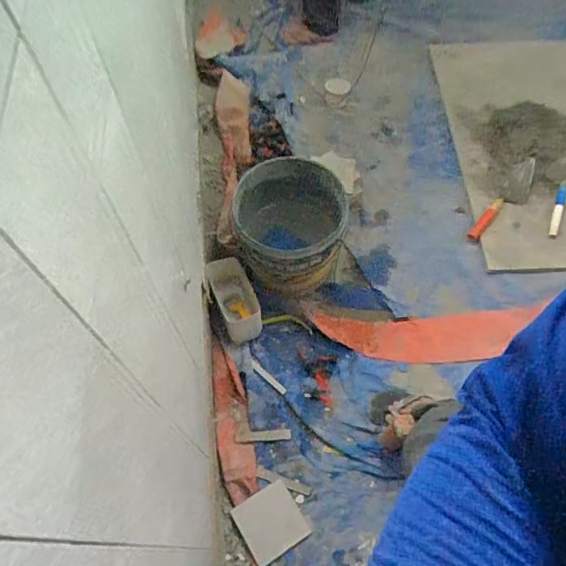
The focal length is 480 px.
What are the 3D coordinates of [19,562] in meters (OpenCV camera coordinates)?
(-0.140, 0.148, 0.257)

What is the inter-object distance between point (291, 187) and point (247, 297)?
35.2 centimetres

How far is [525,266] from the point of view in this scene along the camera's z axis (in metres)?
1.701

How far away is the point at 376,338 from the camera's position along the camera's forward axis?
4.829ft

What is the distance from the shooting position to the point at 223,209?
1.758 meters

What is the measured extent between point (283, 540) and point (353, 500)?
204 millimetres

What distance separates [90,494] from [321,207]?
121.1cm

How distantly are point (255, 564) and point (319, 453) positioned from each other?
0.317 meters

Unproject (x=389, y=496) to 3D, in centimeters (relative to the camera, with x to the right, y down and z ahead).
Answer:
(27.7, 55.6, 124.7)

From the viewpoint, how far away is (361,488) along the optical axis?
1267mm

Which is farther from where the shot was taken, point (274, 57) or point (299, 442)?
point (274, 57)

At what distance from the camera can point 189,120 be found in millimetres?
1360

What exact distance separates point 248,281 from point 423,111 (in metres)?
1.031

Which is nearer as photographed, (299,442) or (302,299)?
(299,442)

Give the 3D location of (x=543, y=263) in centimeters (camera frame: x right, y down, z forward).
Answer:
(92.8, -7.0, 171.0)

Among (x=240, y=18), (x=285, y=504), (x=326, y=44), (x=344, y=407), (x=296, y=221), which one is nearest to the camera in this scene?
(x=285, y=504)

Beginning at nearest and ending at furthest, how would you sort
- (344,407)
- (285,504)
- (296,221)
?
(285,504)
(344,407)
(296,221)

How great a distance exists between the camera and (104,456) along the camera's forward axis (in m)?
0.391

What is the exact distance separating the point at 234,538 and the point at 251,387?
0.389m

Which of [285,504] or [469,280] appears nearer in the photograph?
[285,504]

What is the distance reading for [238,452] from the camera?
1.314 metres

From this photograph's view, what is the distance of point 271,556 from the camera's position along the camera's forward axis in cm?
118.9

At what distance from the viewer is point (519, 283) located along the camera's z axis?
1648mm
